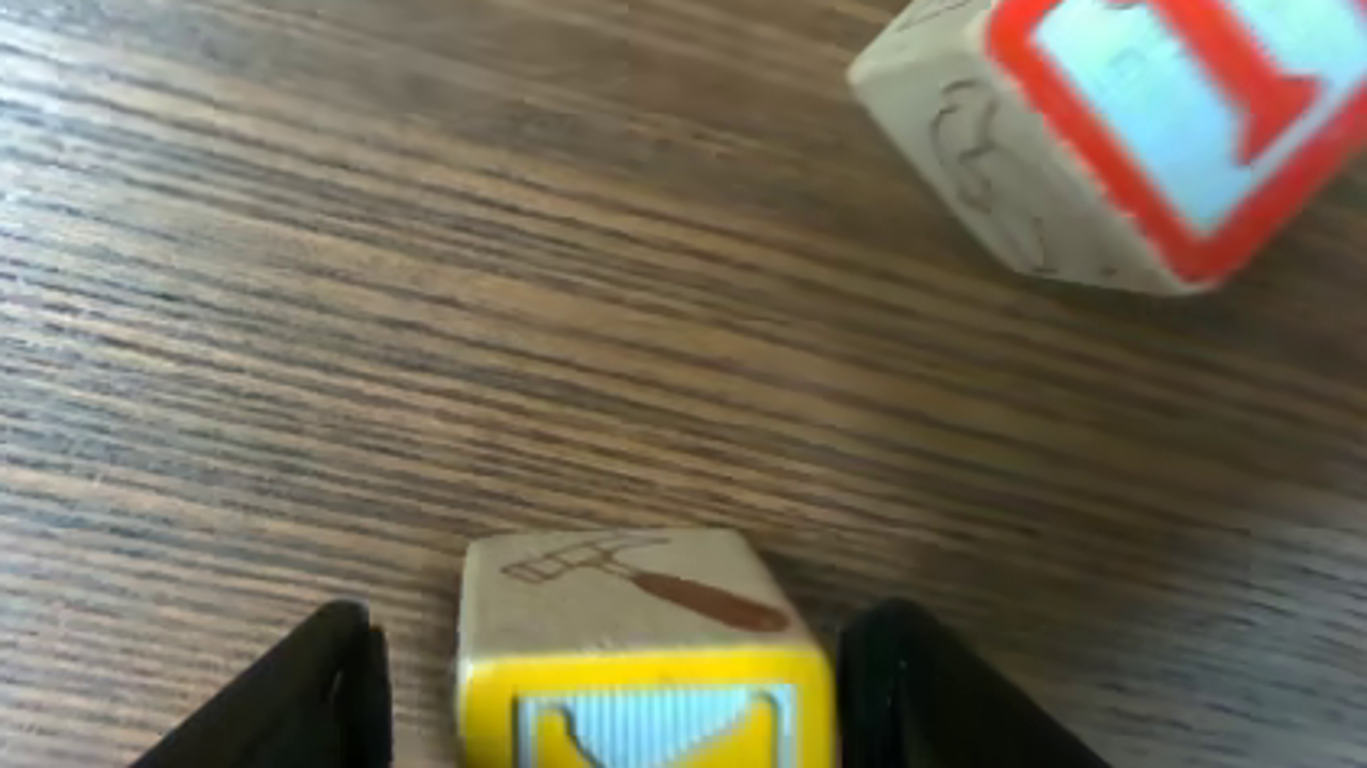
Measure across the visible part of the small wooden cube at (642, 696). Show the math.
Physical span: about 2.9 cm
Edges: (458, 696), (834, 696)
Apparent span = 834 - 458 = 376 px
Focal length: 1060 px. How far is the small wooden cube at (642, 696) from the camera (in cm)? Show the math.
Distance from the camera = focal length * physical span / apparent span = 1060 * 2.9 / 376 = 8.2 cm
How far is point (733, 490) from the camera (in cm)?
11.2
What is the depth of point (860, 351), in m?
0.11
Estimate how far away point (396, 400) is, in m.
0.11
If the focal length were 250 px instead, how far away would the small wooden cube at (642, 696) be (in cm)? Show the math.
Distance from the camera = focal length * physical span / apparent span = 250 * 2.9 / 376 = 1.9 cm
